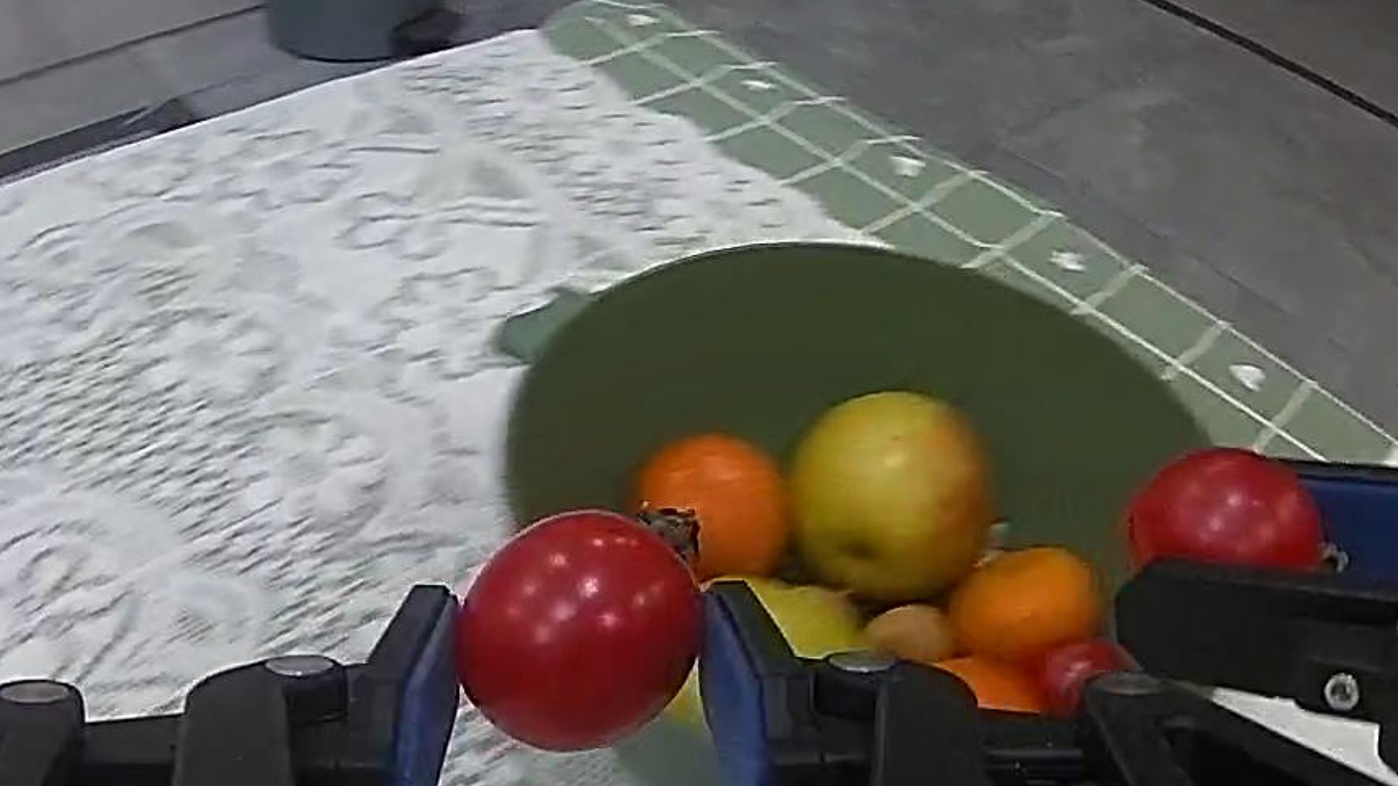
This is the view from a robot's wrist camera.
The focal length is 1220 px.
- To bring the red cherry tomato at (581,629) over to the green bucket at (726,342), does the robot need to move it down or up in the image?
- up
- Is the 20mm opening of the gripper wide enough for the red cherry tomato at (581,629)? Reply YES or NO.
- NO
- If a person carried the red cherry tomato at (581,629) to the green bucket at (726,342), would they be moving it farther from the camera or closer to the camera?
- farther
